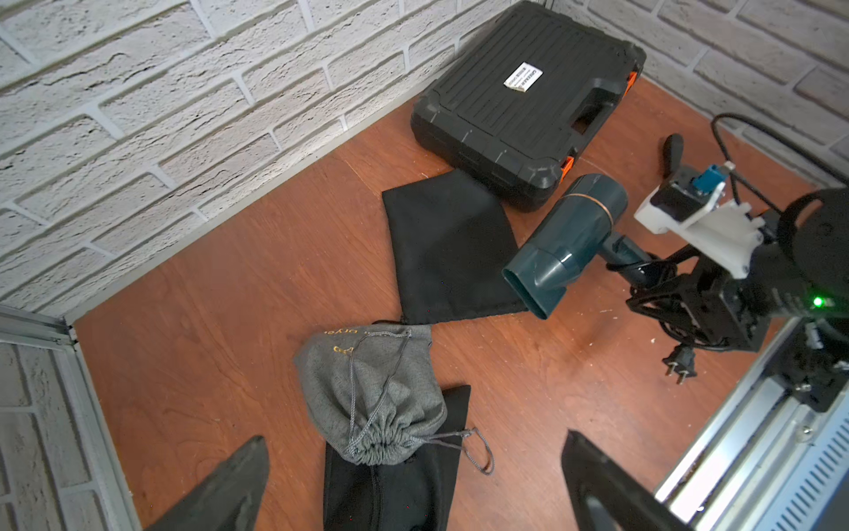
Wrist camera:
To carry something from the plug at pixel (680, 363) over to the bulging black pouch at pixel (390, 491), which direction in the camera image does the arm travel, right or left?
left

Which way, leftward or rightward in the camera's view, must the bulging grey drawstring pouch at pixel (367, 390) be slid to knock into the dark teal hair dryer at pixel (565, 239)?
rightward

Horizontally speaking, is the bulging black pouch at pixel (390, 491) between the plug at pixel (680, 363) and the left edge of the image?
yes

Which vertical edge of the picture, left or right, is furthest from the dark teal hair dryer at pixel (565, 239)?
left

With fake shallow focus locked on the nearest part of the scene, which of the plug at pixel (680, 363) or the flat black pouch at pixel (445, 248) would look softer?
the flat black pouch

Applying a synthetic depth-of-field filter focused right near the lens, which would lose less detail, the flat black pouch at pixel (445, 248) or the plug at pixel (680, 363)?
the plug

